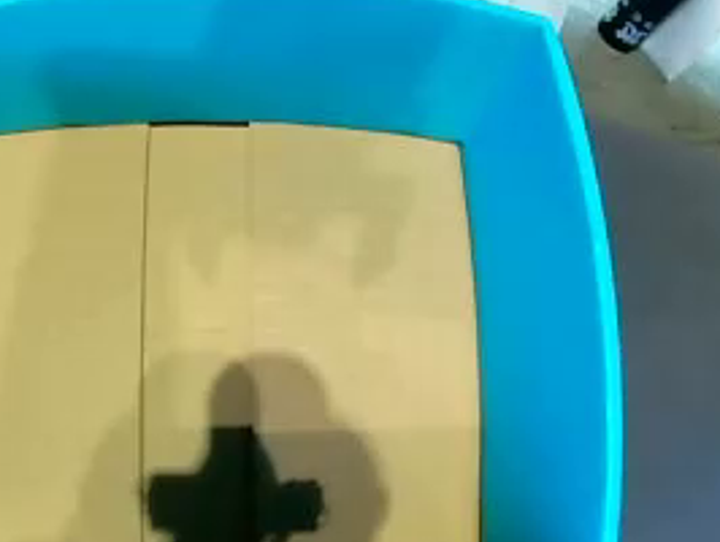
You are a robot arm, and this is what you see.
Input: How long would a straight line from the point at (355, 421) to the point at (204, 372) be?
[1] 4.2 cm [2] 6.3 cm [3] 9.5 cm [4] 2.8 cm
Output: [3]
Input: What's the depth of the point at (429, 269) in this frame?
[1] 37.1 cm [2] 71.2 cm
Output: [1]
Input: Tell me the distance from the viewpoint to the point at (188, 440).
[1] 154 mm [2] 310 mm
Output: [2]
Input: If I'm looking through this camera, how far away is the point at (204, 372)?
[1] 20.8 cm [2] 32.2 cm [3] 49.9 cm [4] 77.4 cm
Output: [2]
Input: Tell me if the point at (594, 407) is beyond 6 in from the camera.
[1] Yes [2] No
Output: [1]
